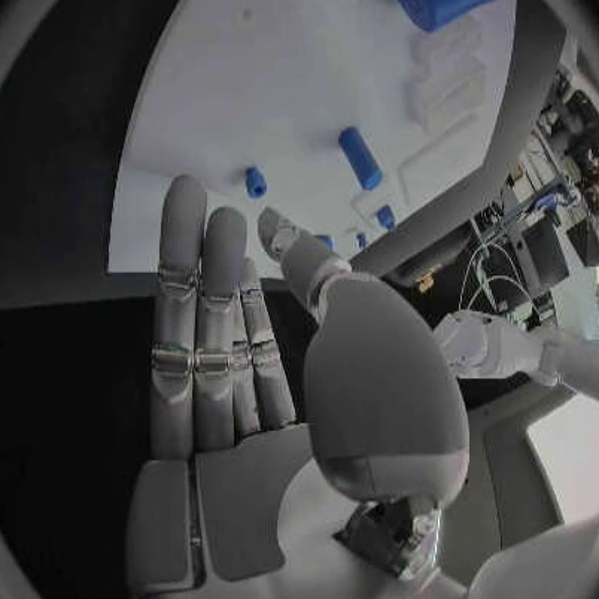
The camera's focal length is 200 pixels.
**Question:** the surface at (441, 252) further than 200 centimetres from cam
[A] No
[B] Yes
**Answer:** A

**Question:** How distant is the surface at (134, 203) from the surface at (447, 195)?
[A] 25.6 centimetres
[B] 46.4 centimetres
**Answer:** B

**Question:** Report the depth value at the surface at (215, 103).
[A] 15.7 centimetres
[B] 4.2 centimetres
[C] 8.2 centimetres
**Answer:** C

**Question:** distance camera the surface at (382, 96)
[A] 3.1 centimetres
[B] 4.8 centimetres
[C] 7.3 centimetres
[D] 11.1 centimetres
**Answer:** D

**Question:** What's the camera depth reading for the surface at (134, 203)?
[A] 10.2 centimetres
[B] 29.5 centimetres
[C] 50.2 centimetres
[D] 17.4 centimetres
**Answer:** A

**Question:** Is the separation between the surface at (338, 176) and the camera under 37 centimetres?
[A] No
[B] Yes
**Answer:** B

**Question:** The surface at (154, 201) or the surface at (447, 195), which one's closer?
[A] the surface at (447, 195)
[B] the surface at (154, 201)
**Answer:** B

